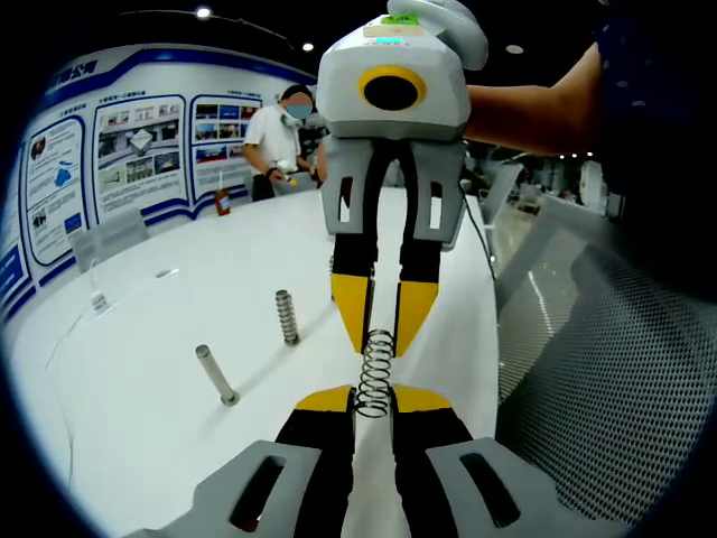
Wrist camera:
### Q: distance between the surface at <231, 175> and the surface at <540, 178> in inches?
199 in.

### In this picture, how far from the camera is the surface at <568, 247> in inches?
9 in.

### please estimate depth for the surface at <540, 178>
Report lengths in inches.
133 in.

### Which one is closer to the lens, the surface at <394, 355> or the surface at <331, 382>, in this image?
The surface at <394, 355>.

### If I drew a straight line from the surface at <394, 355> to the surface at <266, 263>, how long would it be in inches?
14 in.

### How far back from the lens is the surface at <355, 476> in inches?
4 in.

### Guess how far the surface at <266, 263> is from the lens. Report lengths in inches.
16 in.

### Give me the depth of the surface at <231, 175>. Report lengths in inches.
82 in.

